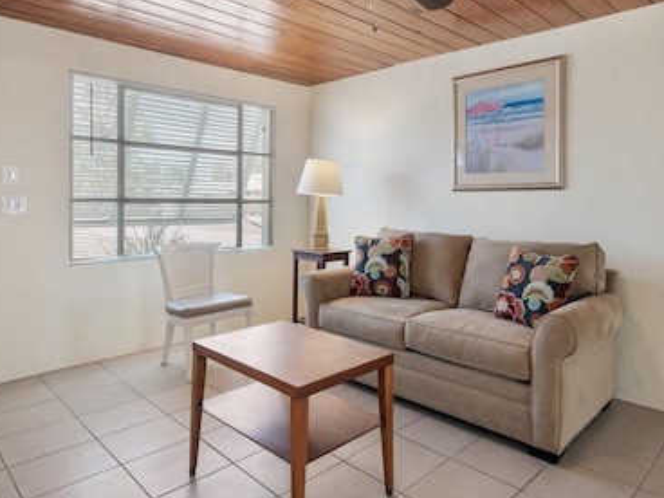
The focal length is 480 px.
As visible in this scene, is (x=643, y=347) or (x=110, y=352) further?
(x=110, y=352)

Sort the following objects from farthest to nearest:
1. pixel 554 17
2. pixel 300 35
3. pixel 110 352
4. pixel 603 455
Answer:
pixel 110 352 > pixel 300 35 > pixel 554 17 > pixel 603 455

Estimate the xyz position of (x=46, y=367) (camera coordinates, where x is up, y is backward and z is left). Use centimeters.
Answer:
(-76, -353, 187)

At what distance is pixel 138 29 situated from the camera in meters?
3.23

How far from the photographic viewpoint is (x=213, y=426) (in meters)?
2.68

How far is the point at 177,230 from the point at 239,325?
3.31ft

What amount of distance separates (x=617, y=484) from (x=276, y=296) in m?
3.22

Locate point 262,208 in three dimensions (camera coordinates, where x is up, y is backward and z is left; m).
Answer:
(0.40, -4.55, 0.62)

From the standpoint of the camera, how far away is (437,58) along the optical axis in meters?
3.49

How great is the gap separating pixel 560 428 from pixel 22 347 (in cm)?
329

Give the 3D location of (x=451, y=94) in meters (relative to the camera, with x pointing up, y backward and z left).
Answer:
(1.17, -3.41, -0.91)

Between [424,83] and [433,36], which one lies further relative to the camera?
[424,83]

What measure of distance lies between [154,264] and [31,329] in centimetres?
85

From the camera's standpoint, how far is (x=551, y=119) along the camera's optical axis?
2855mm

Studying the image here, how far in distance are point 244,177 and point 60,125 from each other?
145cm

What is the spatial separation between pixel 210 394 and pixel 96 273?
4.46 ft

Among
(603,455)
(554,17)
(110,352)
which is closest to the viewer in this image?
(603,455)

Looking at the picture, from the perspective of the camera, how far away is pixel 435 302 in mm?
3117

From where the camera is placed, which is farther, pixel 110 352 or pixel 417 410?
pixel 110 352

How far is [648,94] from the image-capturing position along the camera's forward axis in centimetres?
245

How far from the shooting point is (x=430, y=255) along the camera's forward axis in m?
3.28

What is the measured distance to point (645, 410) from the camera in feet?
8.54

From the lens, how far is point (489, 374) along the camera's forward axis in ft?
7.67
